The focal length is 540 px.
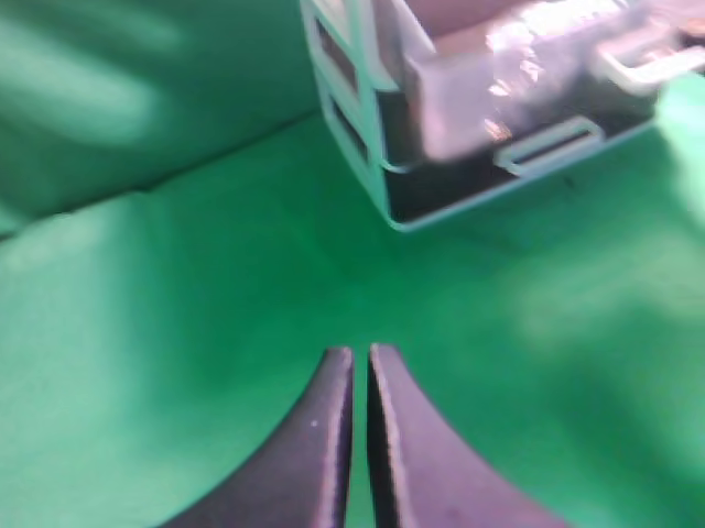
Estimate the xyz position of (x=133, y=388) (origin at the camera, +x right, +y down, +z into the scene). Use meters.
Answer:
(-0.206, 0.135, 0.516)

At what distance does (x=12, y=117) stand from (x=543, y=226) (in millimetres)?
555

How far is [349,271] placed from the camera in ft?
1.858

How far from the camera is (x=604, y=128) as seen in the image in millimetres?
587

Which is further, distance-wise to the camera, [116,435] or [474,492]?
[116,435]

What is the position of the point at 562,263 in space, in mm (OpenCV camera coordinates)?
(207, 17, 536)

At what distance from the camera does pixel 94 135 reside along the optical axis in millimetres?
610

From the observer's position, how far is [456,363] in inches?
19.22

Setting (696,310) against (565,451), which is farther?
(696,310)

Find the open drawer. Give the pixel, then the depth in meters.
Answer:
(463, 99), 0.460 meters

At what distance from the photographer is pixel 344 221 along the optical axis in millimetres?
609

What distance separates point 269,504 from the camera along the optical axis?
0.064m

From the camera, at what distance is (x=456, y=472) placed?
7.2 centimetres

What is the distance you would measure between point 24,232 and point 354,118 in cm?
42.4

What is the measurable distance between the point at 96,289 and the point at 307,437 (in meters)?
0.581

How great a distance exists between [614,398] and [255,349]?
0.320m

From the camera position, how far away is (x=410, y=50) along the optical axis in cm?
41.5

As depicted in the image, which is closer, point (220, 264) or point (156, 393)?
point (156, 393)
